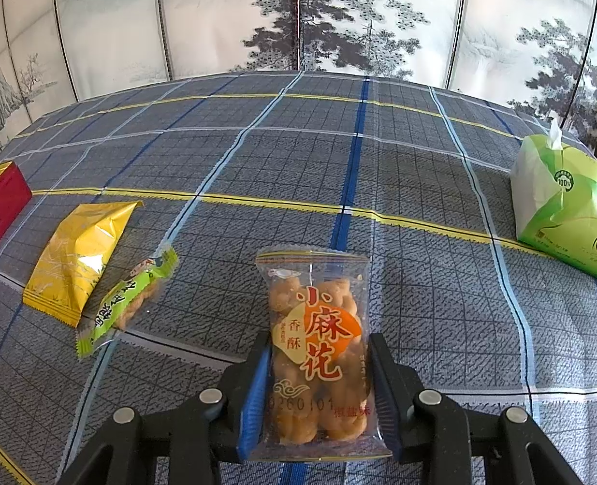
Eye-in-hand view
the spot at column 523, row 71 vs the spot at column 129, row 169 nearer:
spot at column 129, row 169
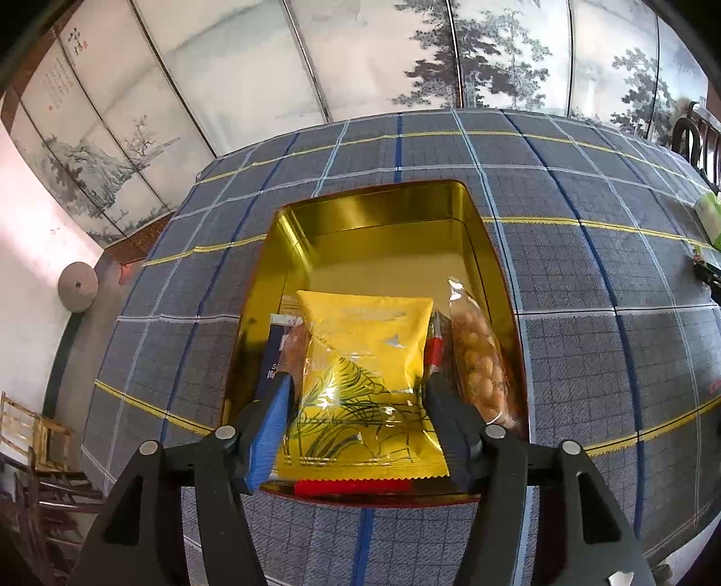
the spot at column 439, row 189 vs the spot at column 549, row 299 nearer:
spot at column 549, row 299
